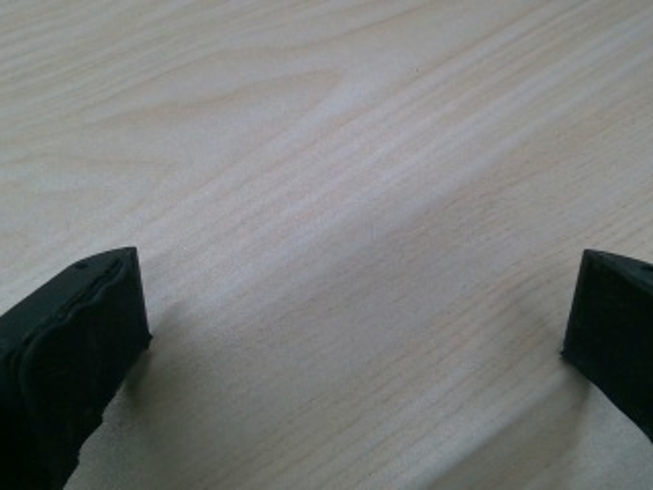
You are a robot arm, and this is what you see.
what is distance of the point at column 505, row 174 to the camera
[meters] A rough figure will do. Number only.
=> 0.12
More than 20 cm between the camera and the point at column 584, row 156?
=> No.
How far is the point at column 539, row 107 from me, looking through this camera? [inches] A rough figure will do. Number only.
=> 5
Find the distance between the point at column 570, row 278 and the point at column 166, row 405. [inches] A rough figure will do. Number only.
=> 4
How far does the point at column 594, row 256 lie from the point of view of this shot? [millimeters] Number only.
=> 78
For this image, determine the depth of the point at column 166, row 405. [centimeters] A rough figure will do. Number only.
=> 9
